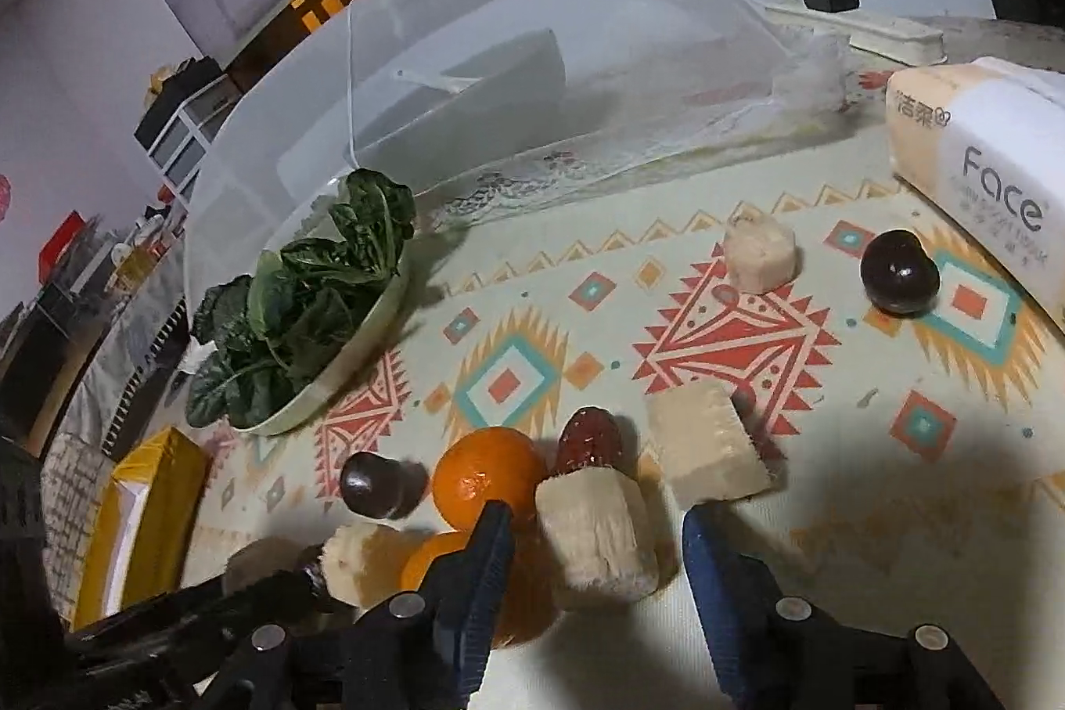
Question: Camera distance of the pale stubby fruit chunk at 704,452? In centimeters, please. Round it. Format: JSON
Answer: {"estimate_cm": 12}

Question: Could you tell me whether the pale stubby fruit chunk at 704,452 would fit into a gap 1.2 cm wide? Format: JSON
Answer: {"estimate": false}

